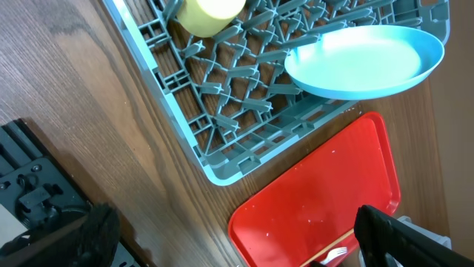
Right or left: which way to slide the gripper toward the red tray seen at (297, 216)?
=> Right.
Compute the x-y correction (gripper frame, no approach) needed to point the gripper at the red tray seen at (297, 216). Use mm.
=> Right 123 mm, down 295 mm.
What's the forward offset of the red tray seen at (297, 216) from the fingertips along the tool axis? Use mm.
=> About 297 mm.
